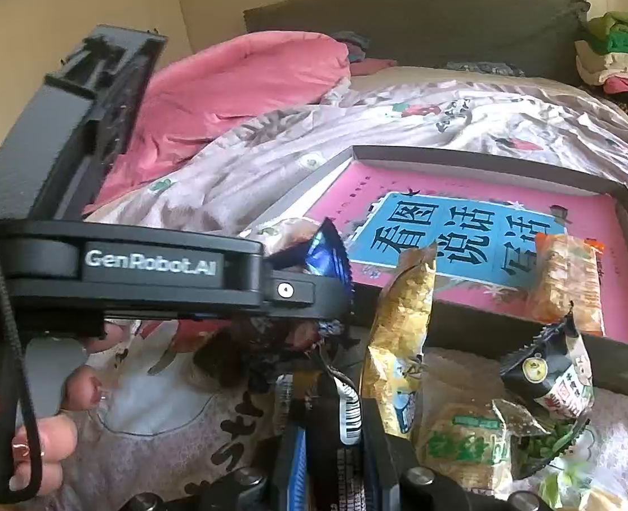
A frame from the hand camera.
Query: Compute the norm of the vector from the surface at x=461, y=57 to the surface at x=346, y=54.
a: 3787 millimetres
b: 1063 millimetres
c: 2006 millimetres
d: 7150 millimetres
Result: b
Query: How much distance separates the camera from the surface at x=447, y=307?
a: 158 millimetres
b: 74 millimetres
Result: a
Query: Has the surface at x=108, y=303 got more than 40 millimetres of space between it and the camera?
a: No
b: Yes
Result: b
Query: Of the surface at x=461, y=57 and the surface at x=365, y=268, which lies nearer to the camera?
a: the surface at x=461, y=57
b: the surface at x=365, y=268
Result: b
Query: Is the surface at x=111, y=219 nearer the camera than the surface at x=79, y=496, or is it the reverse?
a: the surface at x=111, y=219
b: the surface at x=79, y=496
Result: b
